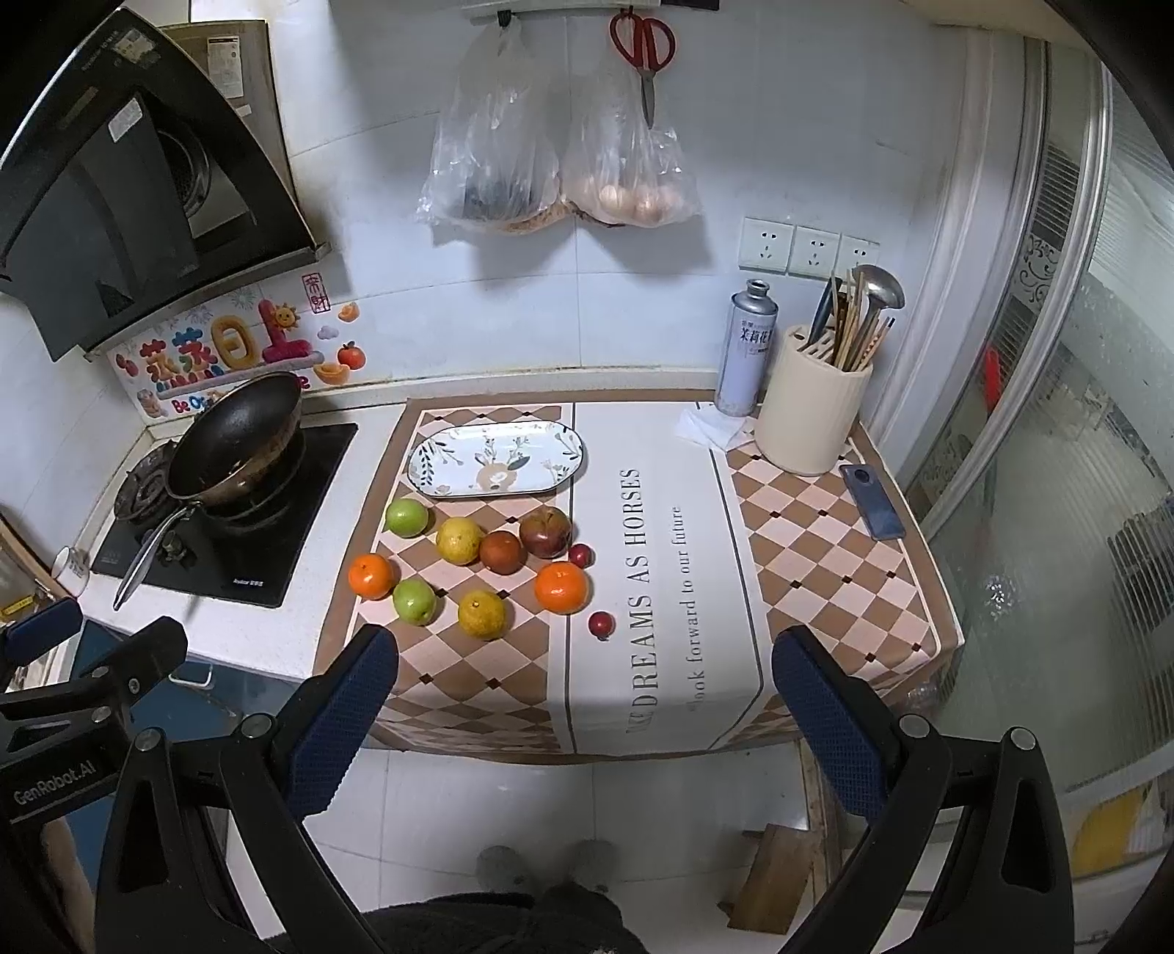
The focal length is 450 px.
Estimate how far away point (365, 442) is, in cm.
76.3
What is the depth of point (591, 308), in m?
0.714
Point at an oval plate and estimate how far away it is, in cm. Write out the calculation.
Pixel: (565, 461)
Edge pixels: (406, 465), (583, 455)
Apparent size = √((583 − 406)² + (465 − 455)²) = 177 px
Physical size ≈ 28.3 cm
Distance = focal length × physical size ÷ apparent size = 450 × 28.3 ÷ 177 = 71.9 cm
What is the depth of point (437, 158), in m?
0.413
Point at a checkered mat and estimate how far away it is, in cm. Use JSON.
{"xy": [469, 682], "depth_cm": 48.1}
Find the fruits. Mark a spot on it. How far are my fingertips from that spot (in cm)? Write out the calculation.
Where the fingertips would meet: pixel (587, 624), depth ≈ 12.9 cm
Fruits: pixel (485, 561), depth ≈ 55.1 cm
Ahead = object depth − fingertip depth = 55.1 − 12.9 = 42.2 cm
Right of the fingertips ≈ -12.4 cm
Down from the fingertips ≈ 4.0 cm
Distance = √(ahead² + right² + down²) = √(42.2² + (-12.4)² + 4.0²) = 44.2 cm
